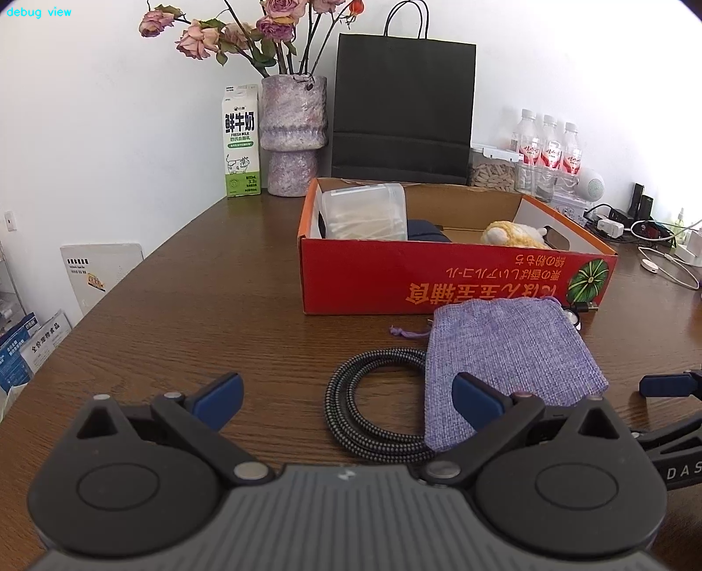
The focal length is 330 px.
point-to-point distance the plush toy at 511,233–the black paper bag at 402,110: 340 millimeters
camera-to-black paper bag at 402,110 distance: 521 millimeters
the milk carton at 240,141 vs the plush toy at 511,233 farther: the milk carton
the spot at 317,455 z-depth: 169 millimeters
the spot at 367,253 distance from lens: 249 millimeters
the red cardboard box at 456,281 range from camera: 266 millimeters
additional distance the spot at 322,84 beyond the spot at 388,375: 299 millimeters
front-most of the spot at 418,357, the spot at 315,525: the spot at 315,525
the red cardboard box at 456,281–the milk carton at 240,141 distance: 524 millimeters
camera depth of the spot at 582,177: 592 millimeters
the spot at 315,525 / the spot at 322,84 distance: 644 millimeters
